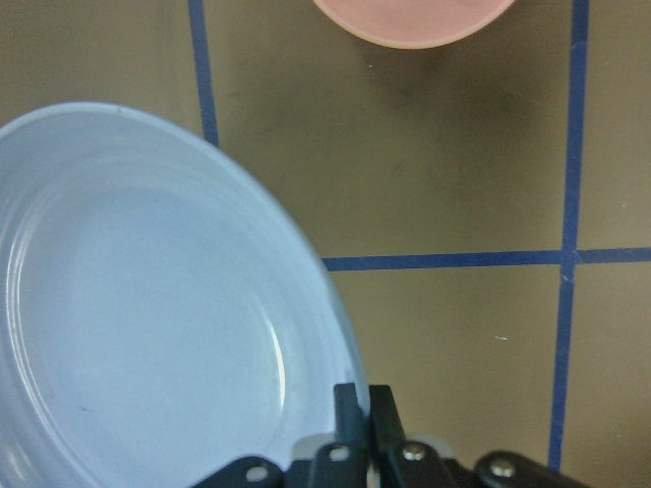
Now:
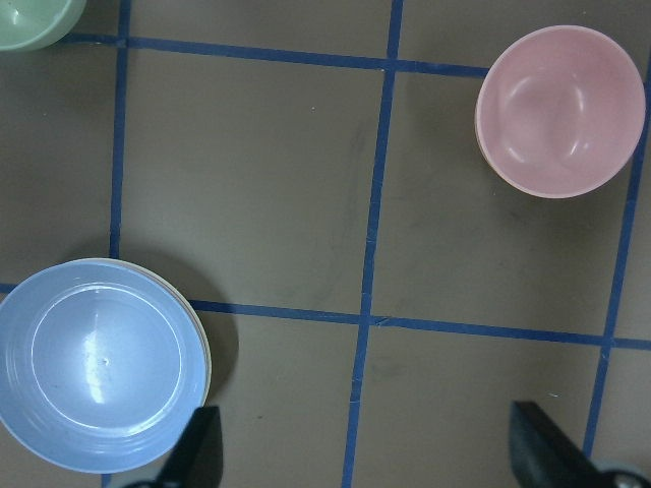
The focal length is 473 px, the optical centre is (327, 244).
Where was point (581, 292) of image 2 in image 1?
[520, 191]
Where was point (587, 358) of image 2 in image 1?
[542, 283]
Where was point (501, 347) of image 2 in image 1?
[417, 283]
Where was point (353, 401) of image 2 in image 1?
hidden
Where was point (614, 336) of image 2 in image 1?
[578, 247]
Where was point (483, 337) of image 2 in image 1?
[390, 272]
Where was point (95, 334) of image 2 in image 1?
out of view
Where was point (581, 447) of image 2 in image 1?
[549, 404]
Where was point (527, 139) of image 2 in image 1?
out of view
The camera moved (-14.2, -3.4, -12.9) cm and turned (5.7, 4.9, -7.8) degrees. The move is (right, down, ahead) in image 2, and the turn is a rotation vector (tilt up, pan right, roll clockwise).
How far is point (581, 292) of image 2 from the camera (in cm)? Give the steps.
Same point in image 1: (520, 191)
Lens distortion: small
Without the rotation = (520, 191) rotated by (-5.7, -4.9, 7.8) degrees = (476, 262)
Parallax in x = 476 − 581 = -105 px
Pixels from centre = 476 − 327 = 149 px
Depth = (focal length × move right − pixels from centre × move ahead) ÷ parallax = (473 × (-14.2) − 149 × (-12.9)) ÷ (-105) = (-6716.6 − (-1922.1)) ÷ (-105) = -4794.5 ÷ (-105) = 45.7 cm
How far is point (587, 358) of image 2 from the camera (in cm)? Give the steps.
Same point in image 1: (542, 283)
Lens distortion: small
Without the rotation = (542, 283) rotated by (-5.7, -4.9, 7.8) degrees = (488, 354)
Parallax in x = 488 − 587 = -99 px
Pixels from centre = 488 − 327 = 161 px
Depth = (focal length × move right − pixels from centre × move ahead) ÷ parallax = (473 × (-14.2) − 161 × (-12.9)) ÷ (-99) = (-6716.6 − (-2076.9)) ÷ (-99) = -4639.7 ÷ (-99) = 46.9 cm
